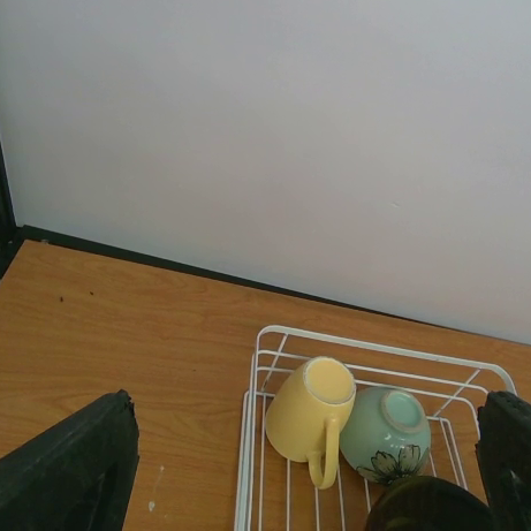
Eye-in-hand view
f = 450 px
In 3D, how far are the fingertips from the yellow cup, in inches?

14.3 inches

In 3D, how far are the fingertips from the pale mint bowl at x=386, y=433, in inches?

17.2 inches

